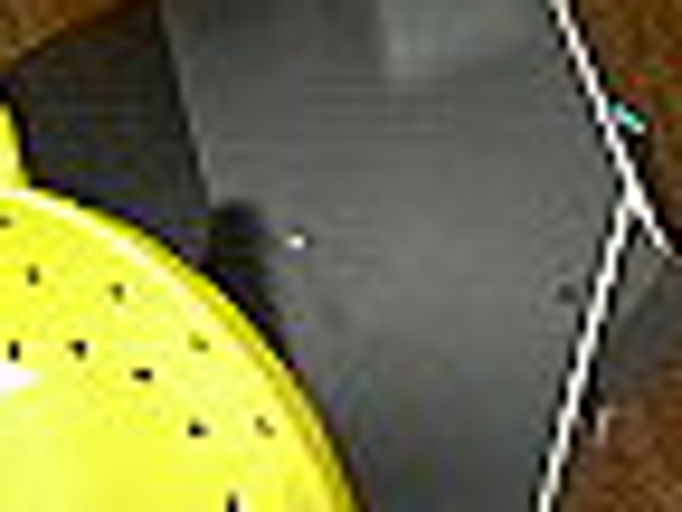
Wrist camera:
Tell me how far into the scene point (241, 71) sits, measured from the camera.
[A] 11.0 in
[B] 20.6 in
B
For the log: distance between point (194, 99) and point (203, 507)?
[A] 24.1 in
[B] 16.5 in
B
Can you tell if point (80, 146) is more than 39 in away from the camera?
[A] No
[B] Yes
A
the depth at point (203, 507)?
[A] 2.8 in
[B] 5.7 in
[C] 11.7 in
[D] 23.9 in
B
distance from camera to point (554, 71)?
[A] 32.1 in
[B] 10.5 in
[C] 56.2 in
[D] 18.4 in
D
What is the distance between point (80, 146) and point (241, 71), measured point to point?
[A] 3.1 in
[B] 5.6 in
B
How far are point (184, 4) and point (213, 393) from each other?
[A] 17.4 in
[B] 6.1 in
[C] 8.6 in
[D] 12.3 in
A
Which one is closer to the lens, point (194, 99) or point (213, 393), in this image?
[A] point (213, 393)
[B] point (194, 99)
A
